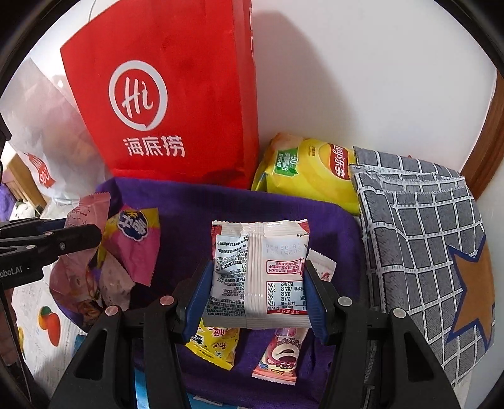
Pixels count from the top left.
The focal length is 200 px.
Since the purple cloth @ 188,208 won't move, the yellow pack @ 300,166 must go to the left in the image to meet it.
versus the yellow pack, the white printed sachet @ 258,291 in camera depth: closer
Sliding the white printed sachet over to the yellow pack would move it in the image in this vertical direction: up.
Looking at the image, the white printed sachet is positioned relative to the purple cloth @ 188,208 in this vertical direction: down.
toward the white printed sachet, the camera-relative depth direction for the purple cloth @ 188,208: closer
